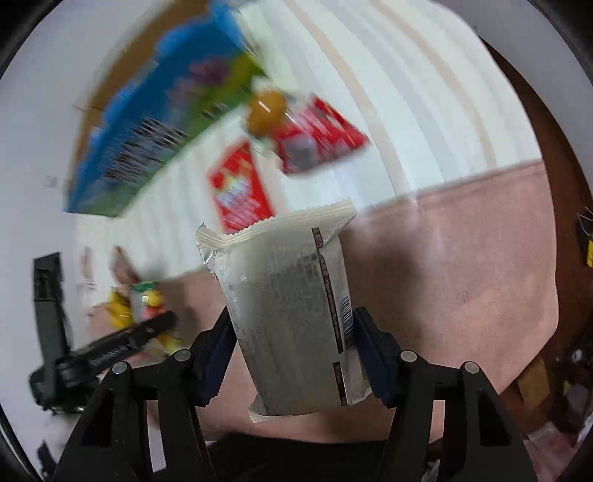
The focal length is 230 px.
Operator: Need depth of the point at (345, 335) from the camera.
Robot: Its depth is about 9.9 cm.
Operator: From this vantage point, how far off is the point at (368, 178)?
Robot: 18.0 cm from the camera.
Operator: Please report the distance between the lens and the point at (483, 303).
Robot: About 15.7 cm from the camera.
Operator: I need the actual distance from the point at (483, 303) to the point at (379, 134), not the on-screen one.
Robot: Approximately 18.3 cm.
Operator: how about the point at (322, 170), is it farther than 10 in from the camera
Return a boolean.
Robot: False
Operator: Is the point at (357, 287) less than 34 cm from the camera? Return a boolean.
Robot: True
